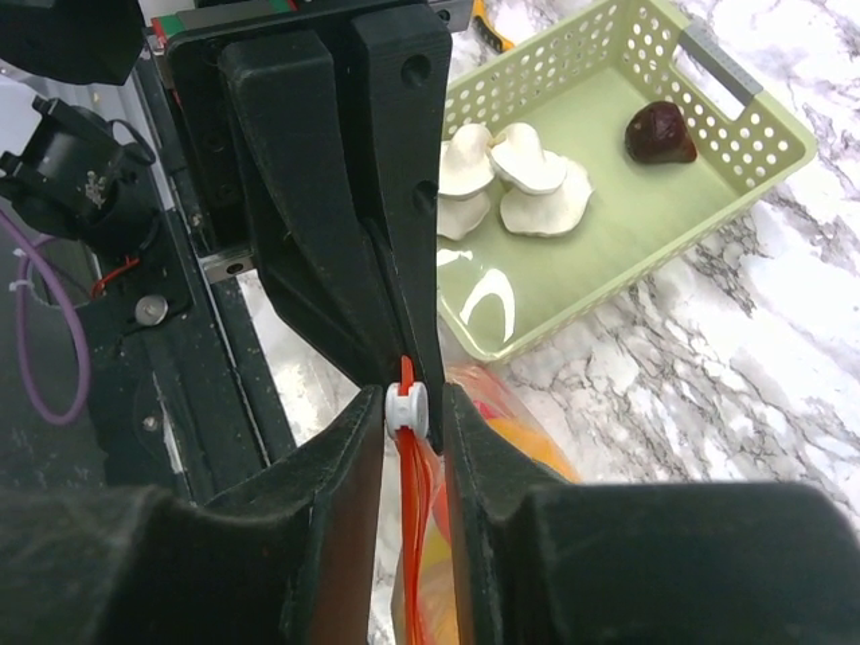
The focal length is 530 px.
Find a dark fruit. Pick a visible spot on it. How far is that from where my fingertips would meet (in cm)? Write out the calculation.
Where the fingertips would meet: at (411, 395), depth ≈ 14.9 cm
Dark fruit: at (659, 137), depth ≈ 43.7 cm
Forward = object depth - fingertip depth = 43.7 - 14.9 = 28.8 cm
Right of the fingertips ≈ 19.4 cm
Down from the fingertips ≈ -17.6 cm
Straight-line distance = sqrt(forward^2 + right^2 + down^2) = sqrt(28.8^2 + 19.4^2 + (-17.6)^2) = 38.9 cm
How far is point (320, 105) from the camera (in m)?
0.11
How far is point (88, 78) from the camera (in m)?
0.20
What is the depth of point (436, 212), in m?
0.15
